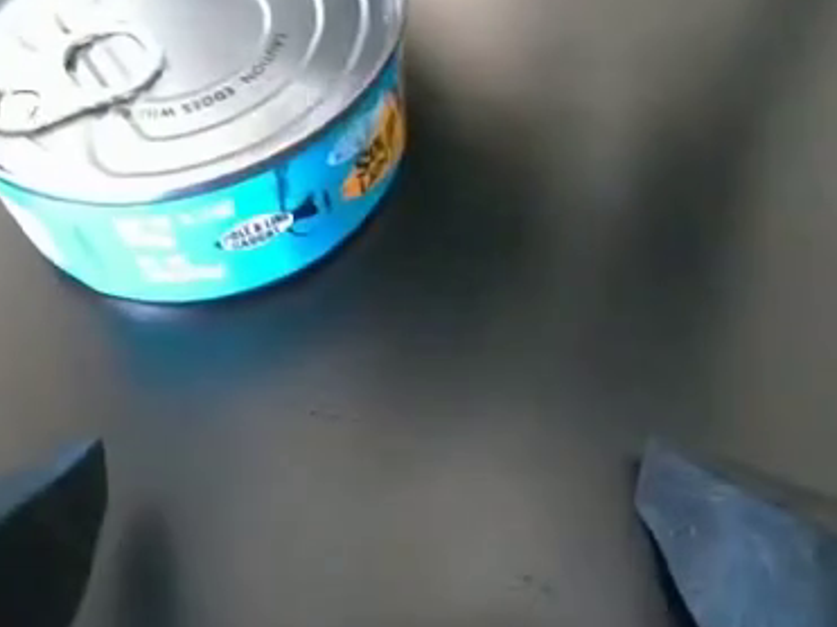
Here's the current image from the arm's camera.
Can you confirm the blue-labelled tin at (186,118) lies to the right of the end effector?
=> nope
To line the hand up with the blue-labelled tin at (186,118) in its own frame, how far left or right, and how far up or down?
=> 2.9 cm to the left and 4.9 cm up
